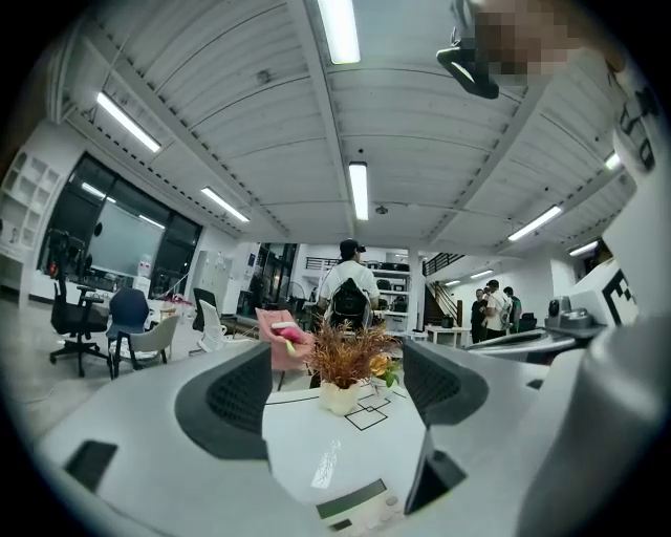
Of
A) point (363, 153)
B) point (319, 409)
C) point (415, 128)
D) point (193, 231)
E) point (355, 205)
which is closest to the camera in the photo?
point (319, 409)

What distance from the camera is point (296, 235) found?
162.53 inches

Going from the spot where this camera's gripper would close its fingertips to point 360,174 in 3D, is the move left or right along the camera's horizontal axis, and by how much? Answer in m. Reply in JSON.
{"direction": "right", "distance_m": 0.239}

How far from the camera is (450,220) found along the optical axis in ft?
8.087

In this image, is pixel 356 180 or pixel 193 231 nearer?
pixel 356 180

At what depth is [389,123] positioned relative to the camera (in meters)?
1.258

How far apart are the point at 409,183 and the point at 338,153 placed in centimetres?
116.9

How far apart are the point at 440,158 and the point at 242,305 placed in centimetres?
557.3

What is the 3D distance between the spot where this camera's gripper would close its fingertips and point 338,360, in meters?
0.297

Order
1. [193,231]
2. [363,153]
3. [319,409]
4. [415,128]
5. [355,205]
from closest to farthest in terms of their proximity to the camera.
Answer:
[319,409], [415,128], [363,153], [355,205], [193,231]

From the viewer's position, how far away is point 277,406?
308 mm

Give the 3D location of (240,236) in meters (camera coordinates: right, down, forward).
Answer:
(-2.770, -0.867, 4.042)

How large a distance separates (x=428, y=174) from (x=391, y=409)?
247.5 cm

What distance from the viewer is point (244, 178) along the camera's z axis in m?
2.217

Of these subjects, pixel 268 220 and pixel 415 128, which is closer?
pixel 415 128

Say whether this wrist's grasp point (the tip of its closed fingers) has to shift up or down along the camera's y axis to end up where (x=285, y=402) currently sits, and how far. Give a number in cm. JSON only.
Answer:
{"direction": "down", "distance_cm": 30.8}

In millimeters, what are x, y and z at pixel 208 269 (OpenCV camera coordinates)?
(-3083, 49, 3137)

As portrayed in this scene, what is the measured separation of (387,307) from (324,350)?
3.004 meters

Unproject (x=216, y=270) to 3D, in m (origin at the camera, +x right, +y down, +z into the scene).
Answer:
(-3.009, 0.077, 3.355)

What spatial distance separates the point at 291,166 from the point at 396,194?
1.655m

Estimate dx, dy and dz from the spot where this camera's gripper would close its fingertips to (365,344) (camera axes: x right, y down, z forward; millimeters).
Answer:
(57, 132, 243)

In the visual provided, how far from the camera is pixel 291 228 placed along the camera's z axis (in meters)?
3.886

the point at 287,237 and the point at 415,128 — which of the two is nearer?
the point at 415,128

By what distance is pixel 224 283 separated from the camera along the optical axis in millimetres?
3606

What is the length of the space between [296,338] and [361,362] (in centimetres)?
179.1

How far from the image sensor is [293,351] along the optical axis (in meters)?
1.671

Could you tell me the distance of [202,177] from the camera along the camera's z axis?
2102 mm
